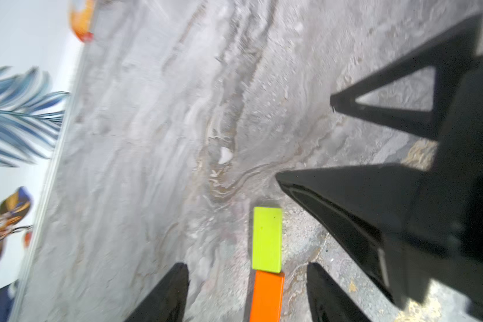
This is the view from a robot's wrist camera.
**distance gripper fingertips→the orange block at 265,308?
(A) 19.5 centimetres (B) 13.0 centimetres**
B

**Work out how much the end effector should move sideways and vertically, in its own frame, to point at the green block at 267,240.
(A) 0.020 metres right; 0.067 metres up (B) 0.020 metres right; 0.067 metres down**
B

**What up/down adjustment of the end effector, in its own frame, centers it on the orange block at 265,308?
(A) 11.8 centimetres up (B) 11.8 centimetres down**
B

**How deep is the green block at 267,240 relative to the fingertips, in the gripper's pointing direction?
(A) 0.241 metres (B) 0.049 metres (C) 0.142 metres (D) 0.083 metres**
D

